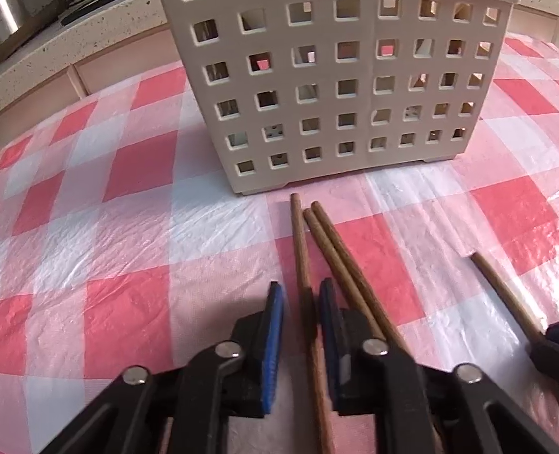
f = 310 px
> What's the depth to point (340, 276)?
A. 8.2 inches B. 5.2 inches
B. 5.2 inches
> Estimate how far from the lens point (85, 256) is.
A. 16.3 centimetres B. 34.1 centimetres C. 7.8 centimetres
A. 16.3 centimetres
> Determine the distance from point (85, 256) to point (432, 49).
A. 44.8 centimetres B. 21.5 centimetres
B. 21.5 centimetres
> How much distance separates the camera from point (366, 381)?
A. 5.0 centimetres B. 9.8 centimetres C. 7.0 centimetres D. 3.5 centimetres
C. 7.0 centimetres
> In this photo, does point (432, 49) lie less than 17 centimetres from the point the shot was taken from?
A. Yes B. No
A. Yes
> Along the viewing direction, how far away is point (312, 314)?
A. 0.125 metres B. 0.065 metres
A. 0.125 metres
